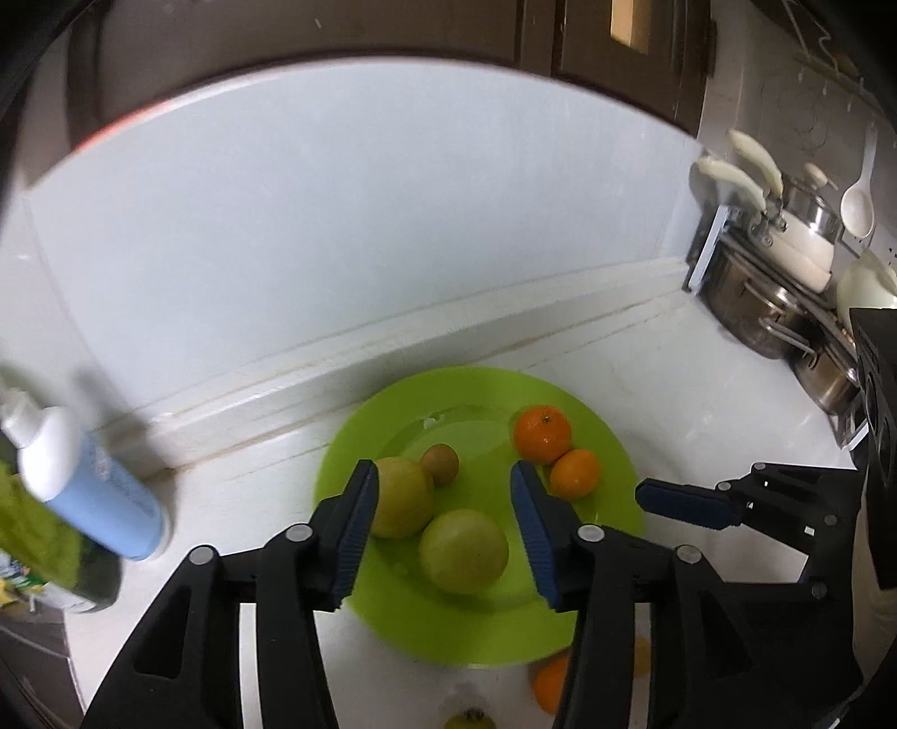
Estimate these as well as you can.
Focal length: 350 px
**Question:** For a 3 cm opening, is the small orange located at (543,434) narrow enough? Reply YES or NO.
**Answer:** NO

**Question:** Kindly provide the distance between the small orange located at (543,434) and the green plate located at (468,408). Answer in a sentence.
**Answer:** The small orange located at (543,434) and the green plate located at (468,408) are 7 cm apart.

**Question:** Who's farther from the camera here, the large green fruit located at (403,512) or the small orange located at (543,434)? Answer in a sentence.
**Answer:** Measured from the camera, the farther of the large green fruit located at (403,512) and the small orange located at (543,434) is the small orange.

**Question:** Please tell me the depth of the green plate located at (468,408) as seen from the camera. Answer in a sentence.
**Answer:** Measured from the camera, the green plate located at (468,408) is 27 cm away.

